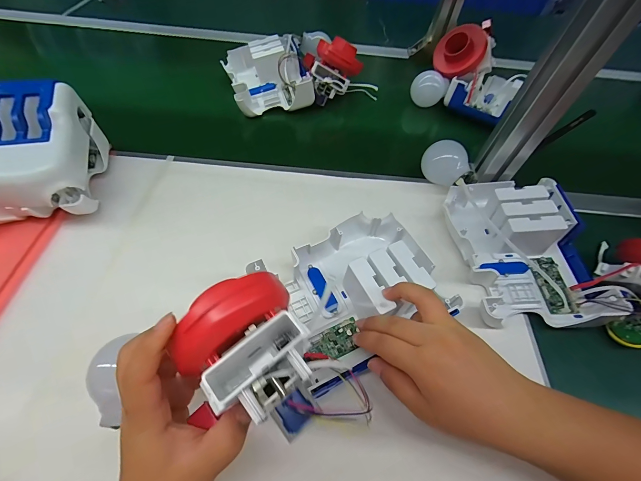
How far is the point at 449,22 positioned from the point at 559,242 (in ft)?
1.78

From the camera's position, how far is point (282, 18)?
188.3cm

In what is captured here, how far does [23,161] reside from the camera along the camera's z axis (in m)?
0.31

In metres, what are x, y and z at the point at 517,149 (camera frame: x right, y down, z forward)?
(0.245, -0.113, 0.365)

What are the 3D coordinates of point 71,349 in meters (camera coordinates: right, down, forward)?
(-0.267, 0.117, 0.314)

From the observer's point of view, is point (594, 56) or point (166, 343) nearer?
point (166, 343)

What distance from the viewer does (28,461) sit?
0.846 feet

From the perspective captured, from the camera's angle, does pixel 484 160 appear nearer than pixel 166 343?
No

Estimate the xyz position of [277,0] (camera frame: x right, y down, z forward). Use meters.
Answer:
(-0.263, -1.474, 1.801)

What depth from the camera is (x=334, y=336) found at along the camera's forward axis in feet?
0.99

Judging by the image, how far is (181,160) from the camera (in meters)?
0.45

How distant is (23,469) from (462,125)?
0.74 m

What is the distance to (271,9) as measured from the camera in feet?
6.07

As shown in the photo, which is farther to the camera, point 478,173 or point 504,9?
point 504,9

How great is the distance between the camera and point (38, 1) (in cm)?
81.1

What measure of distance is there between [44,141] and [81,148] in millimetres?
34

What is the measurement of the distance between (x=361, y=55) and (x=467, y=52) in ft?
1.11

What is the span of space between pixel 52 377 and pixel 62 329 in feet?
0.15

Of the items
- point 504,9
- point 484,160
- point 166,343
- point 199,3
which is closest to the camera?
point 166,343

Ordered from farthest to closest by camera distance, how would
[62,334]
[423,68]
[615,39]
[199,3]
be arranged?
[199,3]
[423,68]
[62,334]
[615,39]

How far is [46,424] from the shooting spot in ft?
0.92

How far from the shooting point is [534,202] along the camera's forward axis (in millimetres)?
346

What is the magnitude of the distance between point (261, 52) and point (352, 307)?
489mm
